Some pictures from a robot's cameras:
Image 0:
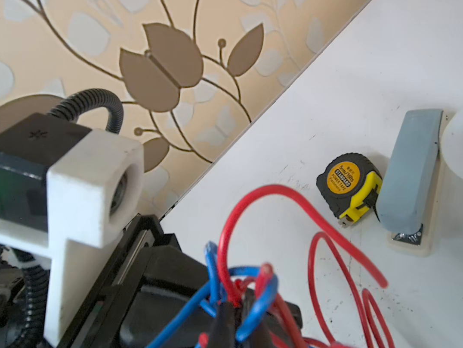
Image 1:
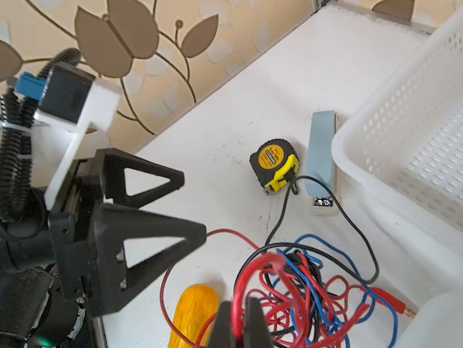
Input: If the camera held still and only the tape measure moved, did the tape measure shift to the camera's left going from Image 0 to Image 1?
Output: yes
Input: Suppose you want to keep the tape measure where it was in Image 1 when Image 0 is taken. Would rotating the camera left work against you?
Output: yes
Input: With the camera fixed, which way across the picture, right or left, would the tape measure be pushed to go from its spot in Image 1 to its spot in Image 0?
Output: right
